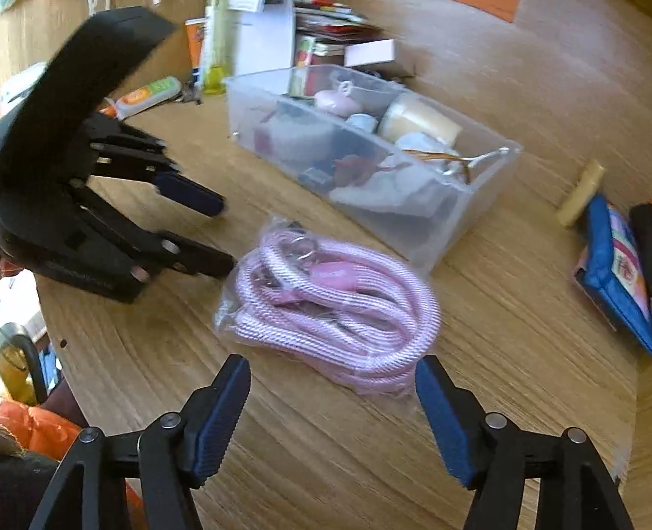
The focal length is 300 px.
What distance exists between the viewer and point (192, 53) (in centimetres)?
39.8

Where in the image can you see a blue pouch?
(620, 274)

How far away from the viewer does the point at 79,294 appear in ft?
0.51

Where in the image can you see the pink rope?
(336, 304)

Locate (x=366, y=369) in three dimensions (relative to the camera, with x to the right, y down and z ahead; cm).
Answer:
(1.9, 4.9, 13.4)

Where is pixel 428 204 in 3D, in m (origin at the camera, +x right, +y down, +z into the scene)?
(0.059, -0.036, 0.165)

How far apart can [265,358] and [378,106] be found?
0.31 m

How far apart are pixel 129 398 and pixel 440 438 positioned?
148 mm

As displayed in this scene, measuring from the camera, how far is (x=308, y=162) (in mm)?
230

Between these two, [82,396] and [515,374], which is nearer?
[82,396]

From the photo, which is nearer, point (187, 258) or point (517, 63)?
point (187, 258)

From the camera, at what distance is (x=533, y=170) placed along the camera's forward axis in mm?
324

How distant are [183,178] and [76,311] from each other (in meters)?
0.12

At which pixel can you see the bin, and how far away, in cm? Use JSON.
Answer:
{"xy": [462, 216], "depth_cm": 15.8}

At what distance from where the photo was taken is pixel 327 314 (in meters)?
0.16

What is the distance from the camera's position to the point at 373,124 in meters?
0.27

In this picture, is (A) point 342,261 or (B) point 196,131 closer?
(A) point 342,261

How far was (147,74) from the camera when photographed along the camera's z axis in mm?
366

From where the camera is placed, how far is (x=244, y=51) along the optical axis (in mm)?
370

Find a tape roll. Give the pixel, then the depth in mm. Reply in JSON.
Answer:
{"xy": [418, 122], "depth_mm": 240}

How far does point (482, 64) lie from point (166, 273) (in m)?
0.43
